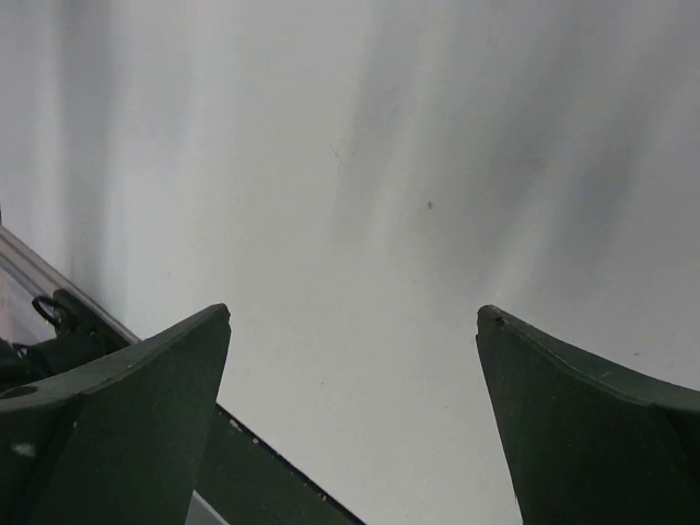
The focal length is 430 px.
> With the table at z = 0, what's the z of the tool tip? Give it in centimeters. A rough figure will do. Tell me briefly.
The tips are 11 cm up.
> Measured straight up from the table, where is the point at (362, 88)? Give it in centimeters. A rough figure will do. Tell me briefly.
It's 0 cm up.
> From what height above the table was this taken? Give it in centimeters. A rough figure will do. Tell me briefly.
The camera is at 23 cm.
